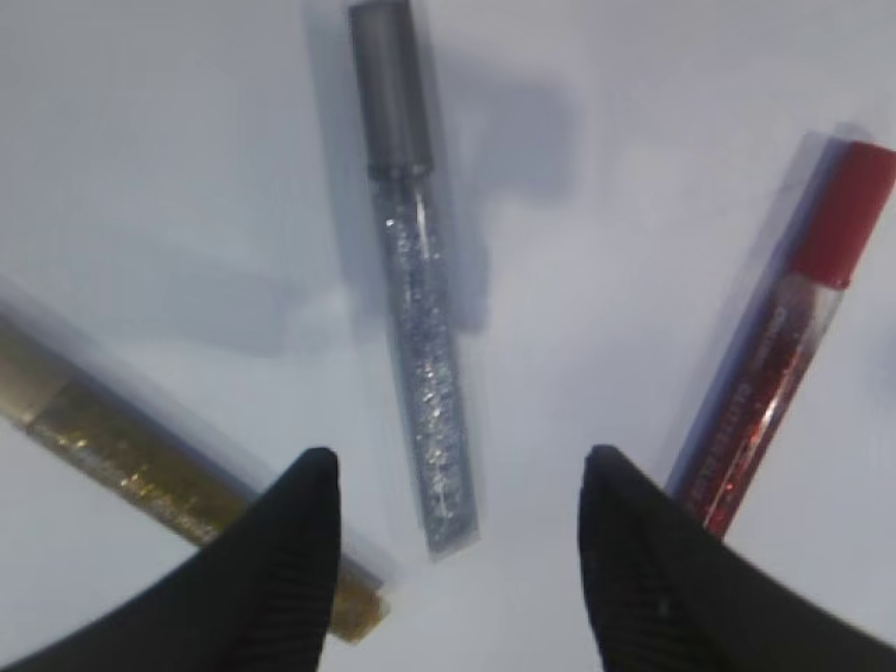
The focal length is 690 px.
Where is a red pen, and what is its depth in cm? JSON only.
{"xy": [784, 349], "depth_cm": 17.1}
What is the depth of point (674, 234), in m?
0.164
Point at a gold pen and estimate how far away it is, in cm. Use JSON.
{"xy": [126, 447], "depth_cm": 14.8}
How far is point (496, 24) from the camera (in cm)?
14.2
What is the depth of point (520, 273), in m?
0.162
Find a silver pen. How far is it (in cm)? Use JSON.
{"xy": [420, 322], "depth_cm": 15.5}
